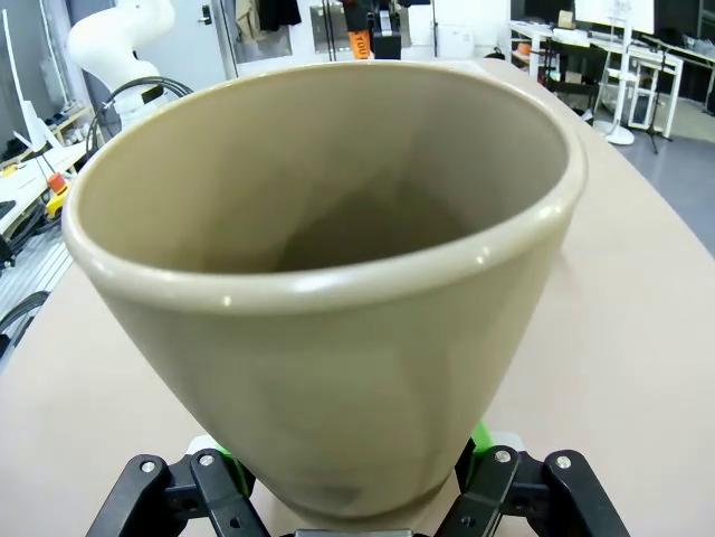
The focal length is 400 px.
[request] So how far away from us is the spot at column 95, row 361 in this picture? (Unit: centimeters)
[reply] 24.0
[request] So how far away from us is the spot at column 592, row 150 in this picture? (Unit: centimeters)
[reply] 40.3
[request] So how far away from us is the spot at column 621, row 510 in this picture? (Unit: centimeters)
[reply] 14.1
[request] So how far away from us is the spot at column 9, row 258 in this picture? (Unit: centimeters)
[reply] 49.1
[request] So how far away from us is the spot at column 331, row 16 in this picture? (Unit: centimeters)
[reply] 319.9
